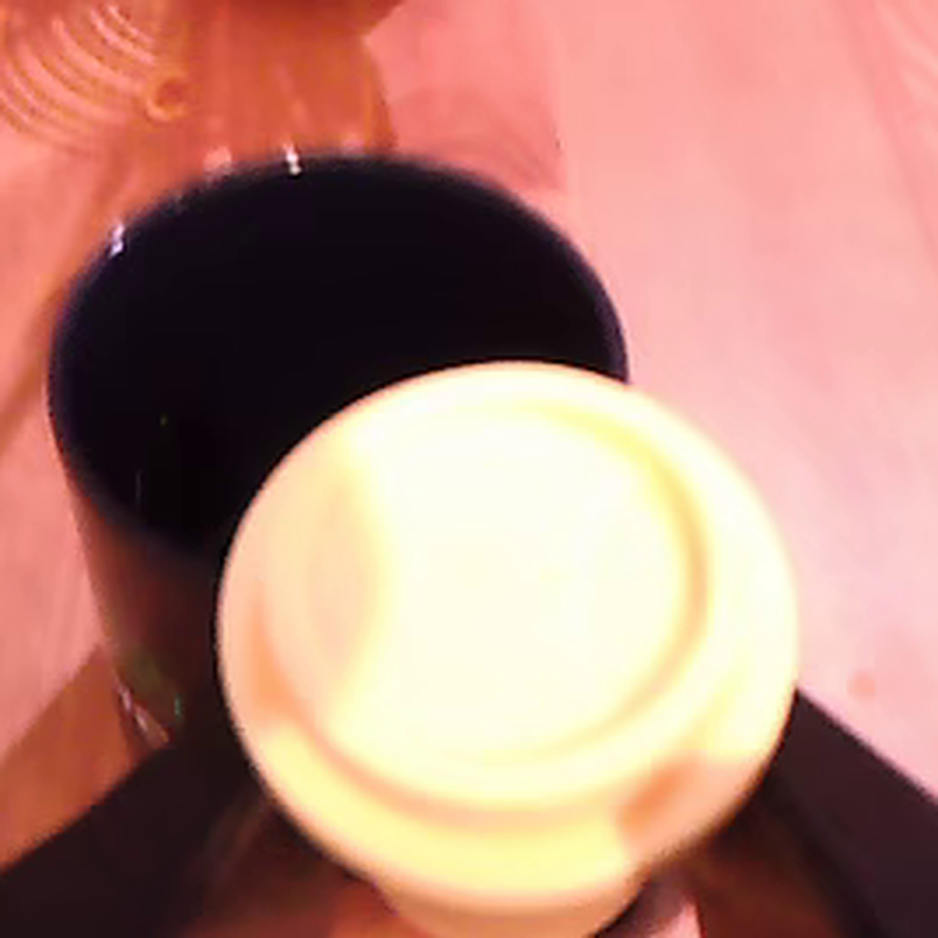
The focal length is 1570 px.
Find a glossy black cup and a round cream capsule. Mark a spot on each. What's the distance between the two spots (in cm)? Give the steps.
Glossy black cup: pixel (225, 341), depth ≈ 25.7 cm
Round cream capsule: pixel (505, 635), depth ≈ 9.4 cm
Difference across the image ≈ 4.1 cm
Depth difference = 25.7 − 9.4 = 16.3 cm
Total distance = √(difference across the image² + depth difference²) = √(4.1² + 16.3²) = 16.8 cm
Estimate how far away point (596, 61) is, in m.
0.414
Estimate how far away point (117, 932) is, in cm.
8.1
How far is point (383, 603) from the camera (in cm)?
9.5
